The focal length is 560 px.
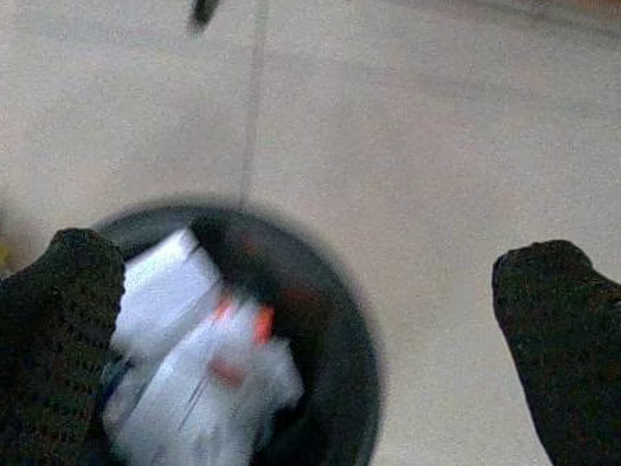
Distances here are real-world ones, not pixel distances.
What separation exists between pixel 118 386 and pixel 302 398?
0.525 feet

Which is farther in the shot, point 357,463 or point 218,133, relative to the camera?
point 218,133

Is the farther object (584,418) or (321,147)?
(321,147)

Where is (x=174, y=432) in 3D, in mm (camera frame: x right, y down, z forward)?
(-117, 171, 480)

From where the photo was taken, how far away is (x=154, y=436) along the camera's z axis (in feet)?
1.573

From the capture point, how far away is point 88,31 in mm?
652

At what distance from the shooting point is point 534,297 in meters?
0.093

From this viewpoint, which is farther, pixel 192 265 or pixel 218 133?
pixel 218 133

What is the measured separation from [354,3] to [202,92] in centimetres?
24.5

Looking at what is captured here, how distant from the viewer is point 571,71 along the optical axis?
815 mm

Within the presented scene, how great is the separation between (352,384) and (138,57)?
1.561 feet

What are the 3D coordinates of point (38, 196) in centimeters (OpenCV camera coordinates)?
(-29.8, -4.0, 59.3)

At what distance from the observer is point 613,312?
7.8 centimetres

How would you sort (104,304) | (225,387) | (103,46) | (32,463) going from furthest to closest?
(103,46) → (225,387) → (104,304) → (32,463)

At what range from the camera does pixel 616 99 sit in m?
0.820

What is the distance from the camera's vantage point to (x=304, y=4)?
724mm

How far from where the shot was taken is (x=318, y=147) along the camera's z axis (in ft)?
2.262

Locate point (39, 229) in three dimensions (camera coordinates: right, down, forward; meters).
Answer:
(-0.291, -0.004, 0.583)

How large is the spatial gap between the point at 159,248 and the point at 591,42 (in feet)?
2.400

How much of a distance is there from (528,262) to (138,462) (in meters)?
0.465

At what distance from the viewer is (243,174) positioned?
2.168ft

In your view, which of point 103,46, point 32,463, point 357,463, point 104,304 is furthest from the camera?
point 103,46
